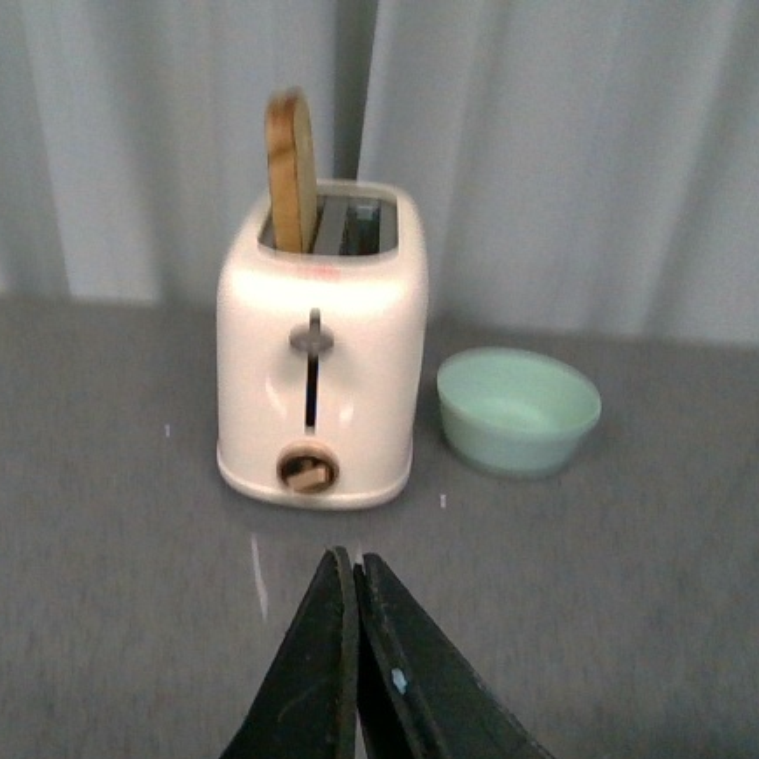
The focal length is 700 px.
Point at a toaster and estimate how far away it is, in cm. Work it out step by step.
Location: (322, 327)
Edge pixels: (217, 344), (422, 344)
Span in pixels = 422 - 217 = 205 px
Physical span ≈ 12.0 cm
Distance from the camera = focal length · physical span / span in pixels = 700 · 12.0 / 205 = 41.0 cm
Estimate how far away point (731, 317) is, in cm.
68.8
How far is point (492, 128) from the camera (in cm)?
61.8
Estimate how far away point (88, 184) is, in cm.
67.6
